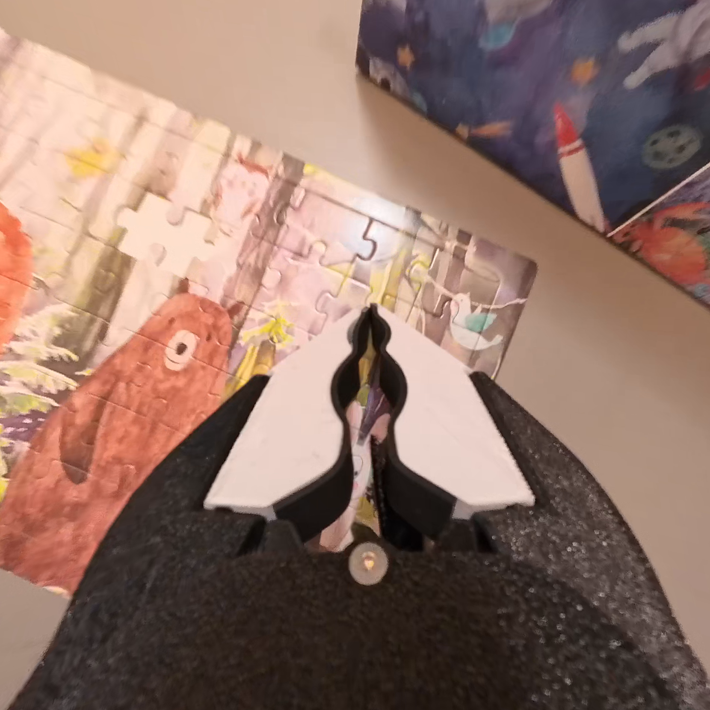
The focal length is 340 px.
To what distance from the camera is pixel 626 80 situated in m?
0.111

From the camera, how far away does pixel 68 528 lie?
156mm

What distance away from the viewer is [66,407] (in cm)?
15.9

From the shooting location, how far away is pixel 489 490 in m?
0.065

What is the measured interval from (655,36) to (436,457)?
14.6 centimetres

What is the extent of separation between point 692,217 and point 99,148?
0.265 metres

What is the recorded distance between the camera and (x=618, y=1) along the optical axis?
98 mm

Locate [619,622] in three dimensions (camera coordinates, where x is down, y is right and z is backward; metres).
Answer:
(0.038, 0.038, -0.048)

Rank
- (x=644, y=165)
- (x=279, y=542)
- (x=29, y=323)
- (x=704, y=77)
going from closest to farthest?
(x=279, y=542), (x=704, y=77), (x=644, y=165), (x=29, y=323)

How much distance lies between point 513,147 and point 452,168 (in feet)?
0.092

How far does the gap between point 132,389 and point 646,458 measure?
0.236 m

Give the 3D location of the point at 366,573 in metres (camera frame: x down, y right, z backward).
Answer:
(0.032, 0.002, -0.052)

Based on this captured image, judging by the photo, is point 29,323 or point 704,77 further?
point 29,323

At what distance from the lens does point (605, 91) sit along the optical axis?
0.117 m

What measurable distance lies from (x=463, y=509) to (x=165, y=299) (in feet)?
0.509

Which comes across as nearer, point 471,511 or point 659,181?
point 471,511

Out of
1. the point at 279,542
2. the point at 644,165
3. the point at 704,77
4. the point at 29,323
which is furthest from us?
the point at 29,323

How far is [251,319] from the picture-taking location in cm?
16.1

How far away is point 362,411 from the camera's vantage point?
0.516 feet

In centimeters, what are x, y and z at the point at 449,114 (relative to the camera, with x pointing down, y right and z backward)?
(-11.4, 4.5, -15.8)

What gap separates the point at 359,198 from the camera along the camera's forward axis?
16.5 cm

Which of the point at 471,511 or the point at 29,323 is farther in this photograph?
the point at 29,323

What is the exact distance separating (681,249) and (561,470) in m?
0.146
